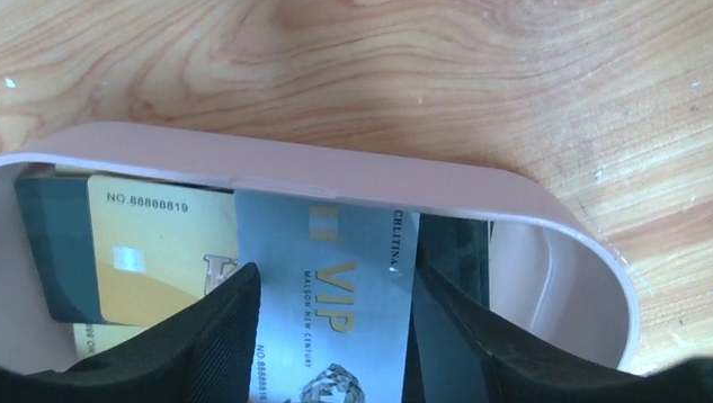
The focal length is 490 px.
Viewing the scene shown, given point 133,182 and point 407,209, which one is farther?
point 133,182

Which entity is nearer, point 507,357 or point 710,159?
point 507,357

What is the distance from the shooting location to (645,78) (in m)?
0.143

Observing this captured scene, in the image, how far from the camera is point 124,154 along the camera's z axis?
0.120 meters

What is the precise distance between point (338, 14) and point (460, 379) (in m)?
0.104

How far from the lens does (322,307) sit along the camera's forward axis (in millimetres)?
150

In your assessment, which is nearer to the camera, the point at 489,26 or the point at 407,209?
the point at 407,209

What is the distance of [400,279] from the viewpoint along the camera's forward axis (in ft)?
0.475

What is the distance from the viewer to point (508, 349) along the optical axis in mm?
83

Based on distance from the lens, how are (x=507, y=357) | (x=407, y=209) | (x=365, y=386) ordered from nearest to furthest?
(x=507, y=357) → (x=407, y=209) → (x=365, y=386)

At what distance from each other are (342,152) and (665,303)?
126 mm

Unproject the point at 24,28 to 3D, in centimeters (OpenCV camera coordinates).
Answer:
(-10.2, -5.3, 14.6)

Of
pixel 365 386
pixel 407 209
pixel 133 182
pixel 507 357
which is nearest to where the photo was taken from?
pixel 507 357

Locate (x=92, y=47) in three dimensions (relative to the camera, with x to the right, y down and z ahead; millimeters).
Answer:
(-81, -47, 147)

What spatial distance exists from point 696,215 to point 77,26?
203 millimetres

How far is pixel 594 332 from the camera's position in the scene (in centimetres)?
14.2

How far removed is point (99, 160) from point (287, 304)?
68 mm

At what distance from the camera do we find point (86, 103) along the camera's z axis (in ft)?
0.506

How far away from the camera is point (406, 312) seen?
0.149 metres

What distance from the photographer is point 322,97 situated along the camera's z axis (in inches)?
5.89

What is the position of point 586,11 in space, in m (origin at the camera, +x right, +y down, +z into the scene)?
(0.064, -0.053, 0.137)

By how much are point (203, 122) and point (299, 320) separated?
7.0cm

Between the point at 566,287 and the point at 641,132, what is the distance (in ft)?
0.177
